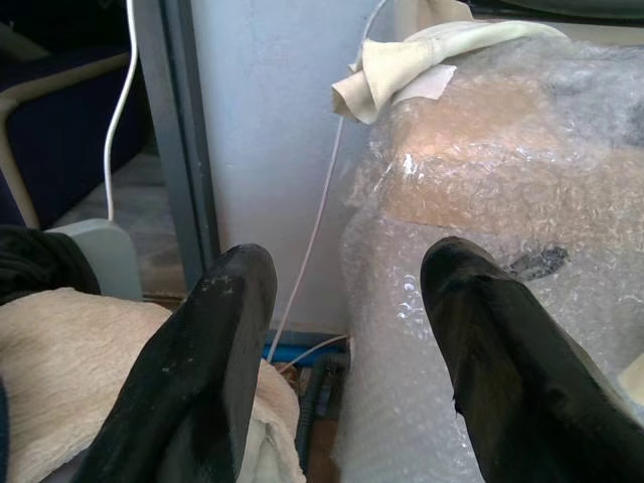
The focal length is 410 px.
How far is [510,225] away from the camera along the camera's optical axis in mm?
223

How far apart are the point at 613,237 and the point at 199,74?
0.677 m

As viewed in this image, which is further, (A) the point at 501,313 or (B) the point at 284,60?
(B) the point at 284,60

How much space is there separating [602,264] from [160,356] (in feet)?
0.752

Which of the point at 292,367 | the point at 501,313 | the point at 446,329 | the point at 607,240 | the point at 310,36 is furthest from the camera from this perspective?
the point at 292,367

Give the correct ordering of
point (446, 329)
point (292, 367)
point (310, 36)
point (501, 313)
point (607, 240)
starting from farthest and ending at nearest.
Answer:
point (292, 367)
point (310, 36)
point (607, 240)
point (446, 329)
point (501, 313)

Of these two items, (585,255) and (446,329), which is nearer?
(446,329)

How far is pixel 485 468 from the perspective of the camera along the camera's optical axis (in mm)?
71

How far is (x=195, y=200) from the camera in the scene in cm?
83.9

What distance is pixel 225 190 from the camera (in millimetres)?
841

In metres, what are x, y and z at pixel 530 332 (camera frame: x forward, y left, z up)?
(0.064, -0.032, -0.014)

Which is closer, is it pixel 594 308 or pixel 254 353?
pixel 254 353

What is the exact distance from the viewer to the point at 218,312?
0.068 metres

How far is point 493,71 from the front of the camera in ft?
0.913

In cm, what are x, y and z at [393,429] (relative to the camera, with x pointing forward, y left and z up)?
(29.1, -4.8, -13.3)

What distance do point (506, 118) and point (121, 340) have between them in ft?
0.808

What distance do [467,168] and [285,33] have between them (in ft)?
1.768

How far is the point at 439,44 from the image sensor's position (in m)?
0.254

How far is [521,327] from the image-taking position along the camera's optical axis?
64 mm

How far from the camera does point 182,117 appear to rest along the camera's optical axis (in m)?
0.735

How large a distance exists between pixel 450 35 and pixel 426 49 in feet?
0.071

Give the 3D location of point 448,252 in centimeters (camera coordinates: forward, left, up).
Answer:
(9.3, -2.8, -0.3)

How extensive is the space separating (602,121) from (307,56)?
53.5cm
